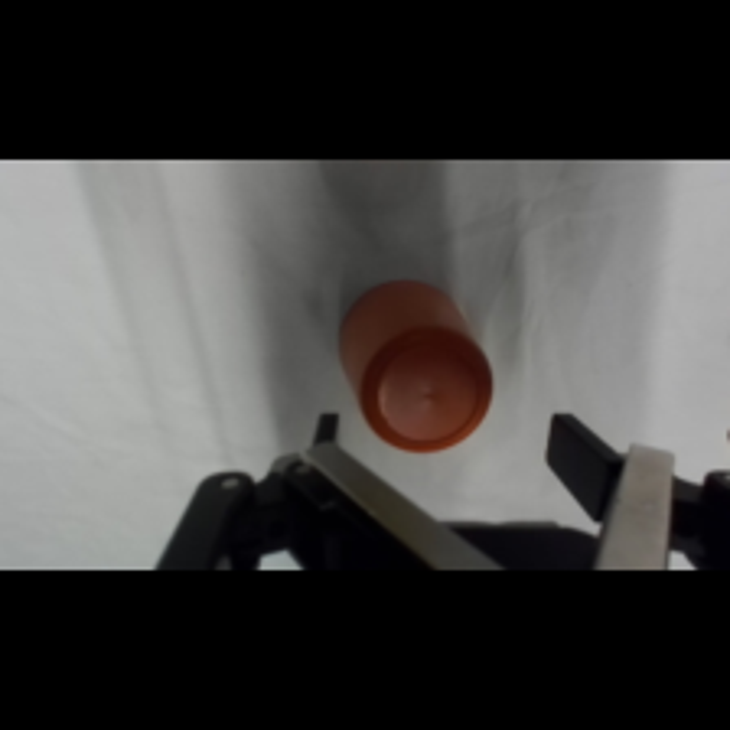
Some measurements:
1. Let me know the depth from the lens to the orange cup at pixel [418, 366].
Approx. 15.8cm
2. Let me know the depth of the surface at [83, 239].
Approx. 21.2cm
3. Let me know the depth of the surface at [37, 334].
Approx. 22.6cm
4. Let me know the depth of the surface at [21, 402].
Approx. 23.8cm
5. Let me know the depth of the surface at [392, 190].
Approx. 21.1cm
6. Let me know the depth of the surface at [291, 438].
Approx. 25.3cm
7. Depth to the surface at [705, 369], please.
Approx. 25.1cm
